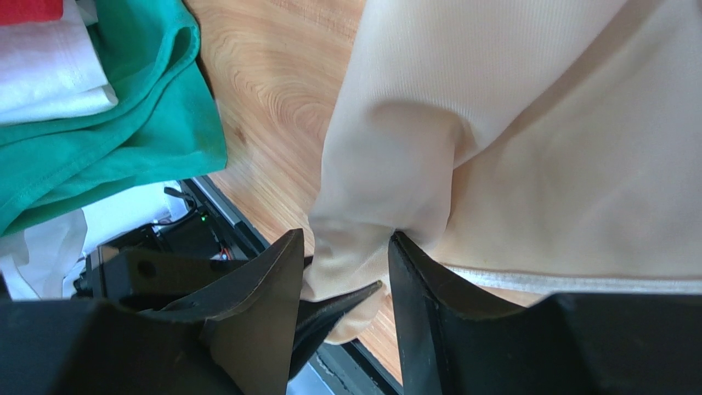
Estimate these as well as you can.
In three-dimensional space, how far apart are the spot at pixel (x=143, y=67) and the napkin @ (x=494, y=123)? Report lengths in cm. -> 28.5 cm
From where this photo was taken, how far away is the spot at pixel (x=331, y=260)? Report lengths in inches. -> 6.0 in
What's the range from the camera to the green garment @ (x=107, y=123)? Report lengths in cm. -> 27.3 cm
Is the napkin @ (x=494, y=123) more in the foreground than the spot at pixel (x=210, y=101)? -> yes
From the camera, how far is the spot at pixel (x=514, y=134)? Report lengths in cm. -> 11.1 cm
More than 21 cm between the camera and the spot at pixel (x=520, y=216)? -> no
